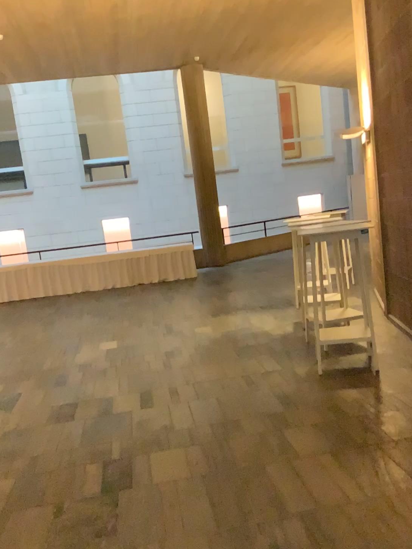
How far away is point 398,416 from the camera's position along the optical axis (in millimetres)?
3839

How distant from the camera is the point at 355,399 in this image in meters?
4.25

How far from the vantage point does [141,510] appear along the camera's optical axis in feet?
9.93

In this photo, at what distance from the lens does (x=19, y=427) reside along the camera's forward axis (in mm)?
4562

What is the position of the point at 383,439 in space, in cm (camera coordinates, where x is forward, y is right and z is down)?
(352, 105, 98)

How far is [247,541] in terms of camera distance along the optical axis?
2.62m

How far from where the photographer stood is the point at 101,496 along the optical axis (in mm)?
3247

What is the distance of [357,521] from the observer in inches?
105

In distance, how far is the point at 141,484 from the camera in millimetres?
3325

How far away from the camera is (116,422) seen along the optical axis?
442 centimetres

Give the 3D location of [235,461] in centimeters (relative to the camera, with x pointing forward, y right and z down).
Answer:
(347, 17, 109)
